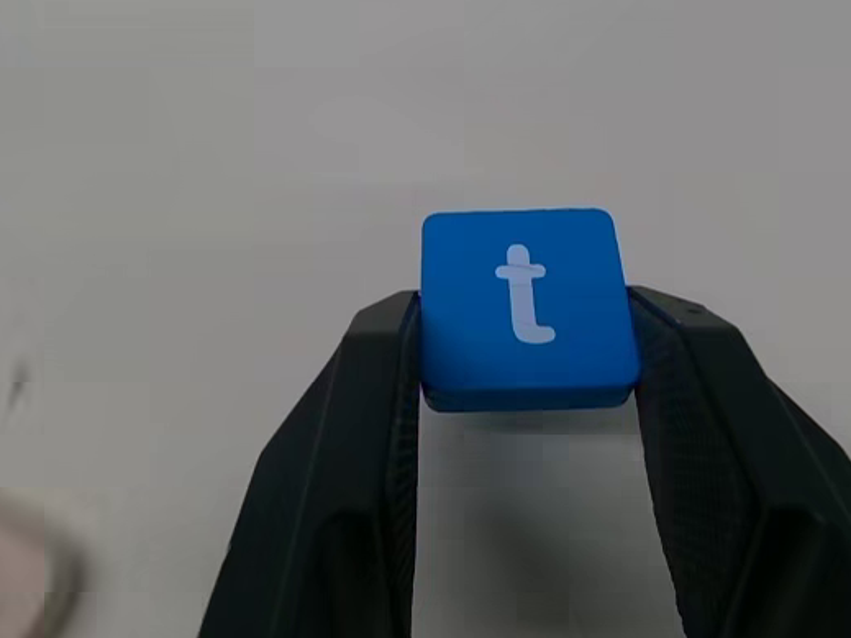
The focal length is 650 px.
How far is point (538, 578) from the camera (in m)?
0.087
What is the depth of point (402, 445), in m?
0.068
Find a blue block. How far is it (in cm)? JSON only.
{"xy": [523, 296], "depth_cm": 9.4}
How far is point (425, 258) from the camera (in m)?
0.098
